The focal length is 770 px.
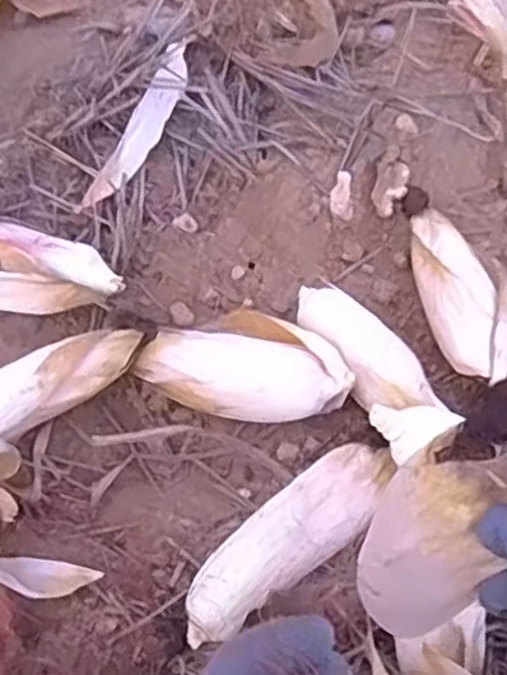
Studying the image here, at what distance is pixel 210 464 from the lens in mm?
732

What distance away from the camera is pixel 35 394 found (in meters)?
0.685

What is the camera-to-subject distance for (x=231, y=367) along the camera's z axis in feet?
2.259

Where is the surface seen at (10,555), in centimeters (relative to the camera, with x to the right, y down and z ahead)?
(-22.4, 20.2, 68.4)

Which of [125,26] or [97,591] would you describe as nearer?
[97,591]

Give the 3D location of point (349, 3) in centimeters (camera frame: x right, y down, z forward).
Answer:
(11.7, -40.8, 98.4)

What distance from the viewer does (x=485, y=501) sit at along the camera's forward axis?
343mm

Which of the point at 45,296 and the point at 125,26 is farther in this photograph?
the point at 125,26

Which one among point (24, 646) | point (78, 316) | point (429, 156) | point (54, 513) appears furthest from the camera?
point (429, 156)

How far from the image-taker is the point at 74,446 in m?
0.741

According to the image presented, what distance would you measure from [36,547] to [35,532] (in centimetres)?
1.3

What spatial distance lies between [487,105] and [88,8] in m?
0.484

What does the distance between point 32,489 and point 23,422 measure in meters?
0.067

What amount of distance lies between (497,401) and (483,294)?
42.6cm

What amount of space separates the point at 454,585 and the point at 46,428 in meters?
0.457

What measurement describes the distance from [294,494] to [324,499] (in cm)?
2.5

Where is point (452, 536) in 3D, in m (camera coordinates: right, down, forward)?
(0.093, 0.093, 0.357)

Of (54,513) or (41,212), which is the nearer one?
(54,513)

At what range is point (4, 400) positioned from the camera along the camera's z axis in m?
0.680

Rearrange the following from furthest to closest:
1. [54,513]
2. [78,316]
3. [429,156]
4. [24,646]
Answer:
1. [429,156]
2. [78,316]
3. [54,513]
4. [24,646]

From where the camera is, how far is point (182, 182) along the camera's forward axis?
35.13 inches

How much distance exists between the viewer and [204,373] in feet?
2.266

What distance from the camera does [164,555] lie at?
2.192 feet
